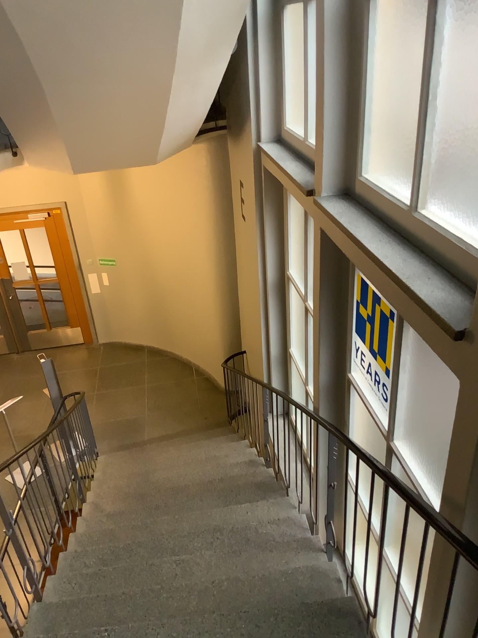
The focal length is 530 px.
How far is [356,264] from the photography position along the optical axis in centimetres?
238

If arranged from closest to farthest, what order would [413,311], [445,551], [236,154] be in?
[445,551], [413,311], [236,154]

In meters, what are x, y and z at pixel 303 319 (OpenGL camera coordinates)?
(0.42, -0.04, -3.39)

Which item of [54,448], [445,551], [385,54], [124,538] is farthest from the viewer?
[54,448]

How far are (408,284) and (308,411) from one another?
1866mm

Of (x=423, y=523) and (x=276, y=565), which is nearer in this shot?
(x=423, y=523)

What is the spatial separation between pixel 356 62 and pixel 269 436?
9.80ft

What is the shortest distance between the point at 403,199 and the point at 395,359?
0.76 m

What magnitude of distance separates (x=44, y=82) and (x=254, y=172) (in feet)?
7.34

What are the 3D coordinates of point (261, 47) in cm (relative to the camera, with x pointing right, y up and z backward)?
(18, 201, -402)

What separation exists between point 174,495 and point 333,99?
3159mm

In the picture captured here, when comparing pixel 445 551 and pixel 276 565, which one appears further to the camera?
pixel 276 565

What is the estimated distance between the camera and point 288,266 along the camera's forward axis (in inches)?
170

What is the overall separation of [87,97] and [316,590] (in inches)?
120

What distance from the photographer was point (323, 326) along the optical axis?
130 inches

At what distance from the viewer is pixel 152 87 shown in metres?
3.21

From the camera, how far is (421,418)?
2.25 m

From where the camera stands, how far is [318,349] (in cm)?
342

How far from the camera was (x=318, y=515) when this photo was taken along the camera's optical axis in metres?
3.22

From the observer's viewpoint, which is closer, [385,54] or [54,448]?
[385,54]

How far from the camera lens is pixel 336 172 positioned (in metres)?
2.82

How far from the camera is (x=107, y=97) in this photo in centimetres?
326

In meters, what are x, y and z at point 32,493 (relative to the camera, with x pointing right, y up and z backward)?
(-1.23, -1.08, -3.16)
